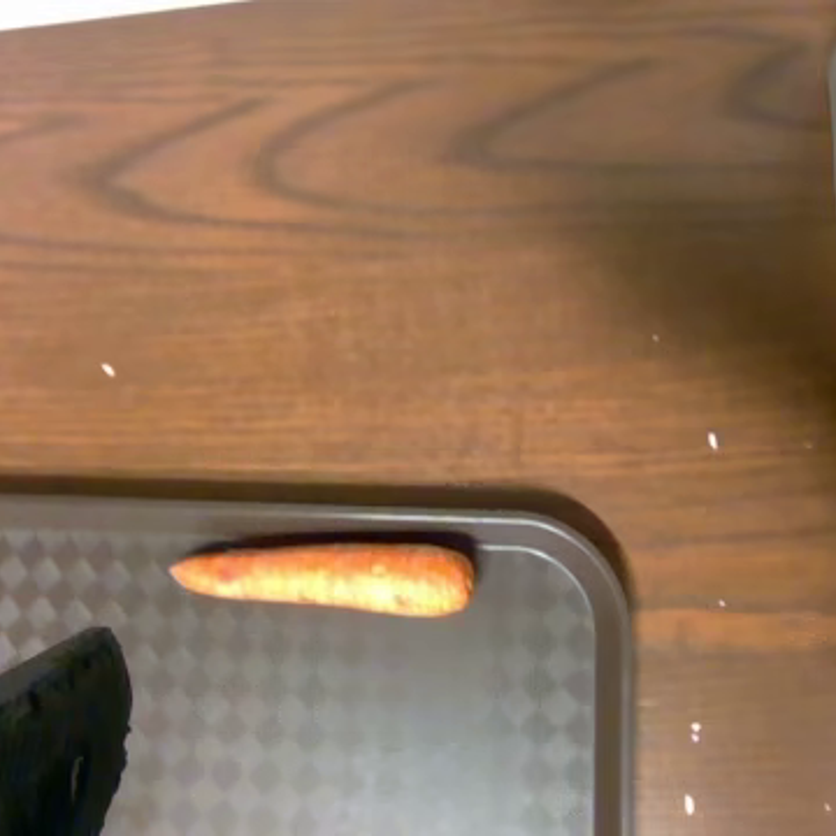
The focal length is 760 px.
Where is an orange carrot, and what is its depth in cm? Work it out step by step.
Pixel: (377, 579)
Endpoints: (320, 605), (322, 547)
Size in the image = sqrt((322 - 320)^2 + (605 - 547)^2) = 58 px
Real size: about 2.4 cm
Distance = focal length * real size / size in the image = 760 * 2.4 / 58 = 31.4 cm
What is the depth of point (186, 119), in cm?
40.1
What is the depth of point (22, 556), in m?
0.355
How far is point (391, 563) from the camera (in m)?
0.308
